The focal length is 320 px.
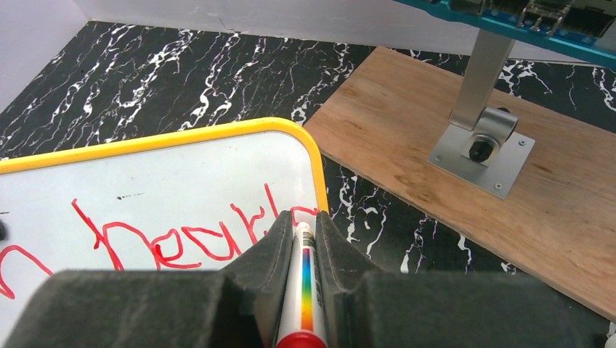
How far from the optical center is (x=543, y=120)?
0.411 m

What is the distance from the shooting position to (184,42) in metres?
0.619

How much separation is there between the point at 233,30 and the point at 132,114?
0.251 meters

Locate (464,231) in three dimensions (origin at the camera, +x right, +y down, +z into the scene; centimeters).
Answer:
(17.8, 6.2, 35.8)

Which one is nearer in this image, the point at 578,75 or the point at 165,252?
the point at 165,252

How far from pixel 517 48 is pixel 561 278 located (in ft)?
1.196

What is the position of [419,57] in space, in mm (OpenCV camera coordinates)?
(182, -197, 515)

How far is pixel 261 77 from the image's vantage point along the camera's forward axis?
0.539 m

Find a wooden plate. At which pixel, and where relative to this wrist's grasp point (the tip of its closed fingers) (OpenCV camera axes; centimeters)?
[508, 217], offset (23.0, 2.7, 20.7)

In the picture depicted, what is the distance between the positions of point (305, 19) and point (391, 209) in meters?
0.370

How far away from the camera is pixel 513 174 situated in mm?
377

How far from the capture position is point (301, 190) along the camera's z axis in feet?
0.557

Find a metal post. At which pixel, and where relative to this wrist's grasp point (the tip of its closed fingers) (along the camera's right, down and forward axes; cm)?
(479, 138), offset (19.6, -6.4, 20.6)

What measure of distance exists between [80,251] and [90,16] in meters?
0.767

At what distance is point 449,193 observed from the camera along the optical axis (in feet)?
1.247

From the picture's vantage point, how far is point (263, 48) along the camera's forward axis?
577 millimetres

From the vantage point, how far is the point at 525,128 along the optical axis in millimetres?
409

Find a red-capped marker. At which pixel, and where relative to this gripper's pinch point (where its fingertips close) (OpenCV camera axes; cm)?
(303, 290), offset (0.0, 1.3, -6.1)

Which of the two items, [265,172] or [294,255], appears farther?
[265,172]

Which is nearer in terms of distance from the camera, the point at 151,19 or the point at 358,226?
the point at 358,226
